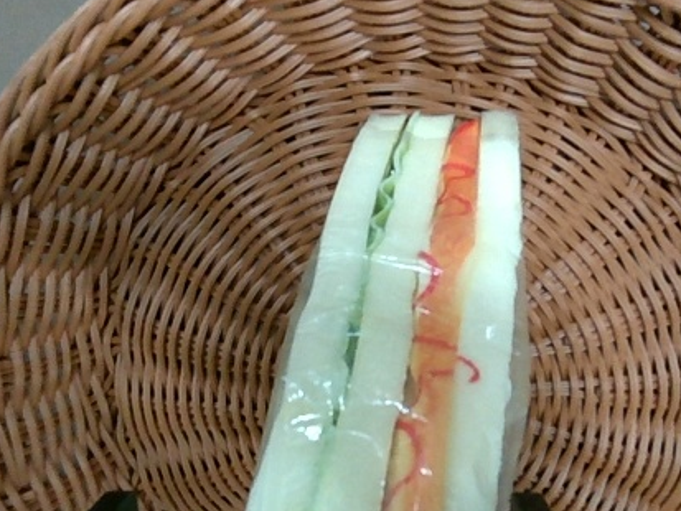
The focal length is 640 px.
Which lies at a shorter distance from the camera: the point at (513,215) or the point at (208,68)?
It looks like the point at (513,215) is nearer.
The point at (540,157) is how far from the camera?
Somewhere near 20.8 cm.
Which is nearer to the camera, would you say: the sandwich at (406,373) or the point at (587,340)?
the sandwich at (406,373)
